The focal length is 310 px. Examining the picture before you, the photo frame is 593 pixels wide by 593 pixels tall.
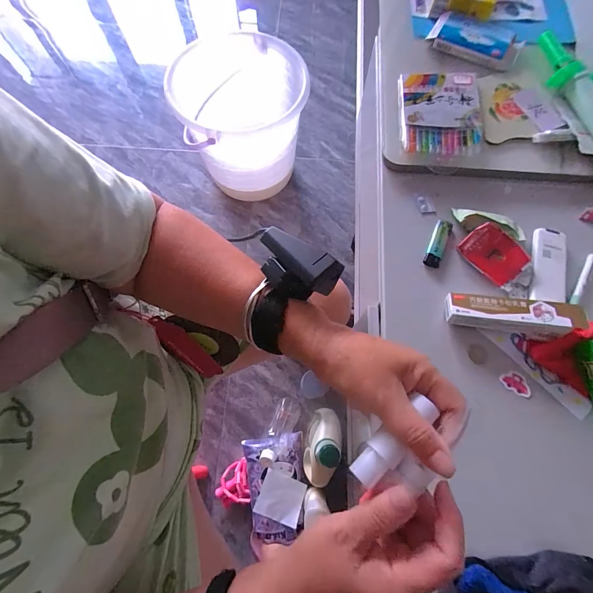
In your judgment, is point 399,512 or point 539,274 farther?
point 539,274

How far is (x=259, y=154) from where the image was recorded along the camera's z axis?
723 millimetres

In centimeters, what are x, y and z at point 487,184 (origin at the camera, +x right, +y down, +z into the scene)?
(28.6, -16.7, 46.8)

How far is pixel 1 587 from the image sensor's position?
0.156 meters

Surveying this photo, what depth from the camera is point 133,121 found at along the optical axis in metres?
1.034

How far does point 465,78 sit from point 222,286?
0.525m

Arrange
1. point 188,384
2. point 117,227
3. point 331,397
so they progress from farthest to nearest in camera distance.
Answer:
1. point 331,397
2. point 188,384
3. point 117,227

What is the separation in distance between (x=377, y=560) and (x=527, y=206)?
1.621ft

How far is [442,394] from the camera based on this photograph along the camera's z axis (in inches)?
8.50

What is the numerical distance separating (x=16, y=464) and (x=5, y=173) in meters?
0.162

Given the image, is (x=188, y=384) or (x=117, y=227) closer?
(x=117, y=227)

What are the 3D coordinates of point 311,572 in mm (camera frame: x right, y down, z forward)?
(10, 176, 199)

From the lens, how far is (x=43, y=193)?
0.181m

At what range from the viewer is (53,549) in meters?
0.179

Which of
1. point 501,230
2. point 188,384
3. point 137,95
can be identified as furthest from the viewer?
point 137,95

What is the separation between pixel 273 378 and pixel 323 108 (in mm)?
862

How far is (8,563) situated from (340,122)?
3.800 feet

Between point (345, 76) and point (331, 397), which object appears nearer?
point (331, 397)

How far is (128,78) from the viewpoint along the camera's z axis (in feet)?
3.496

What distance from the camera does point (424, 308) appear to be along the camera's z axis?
1.427ft

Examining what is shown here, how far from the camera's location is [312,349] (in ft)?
0.755

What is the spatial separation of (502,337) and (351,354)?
29.2 cm

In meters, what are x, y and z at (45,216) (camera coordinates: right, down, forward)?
(-0.149, -0.048, 0.185)
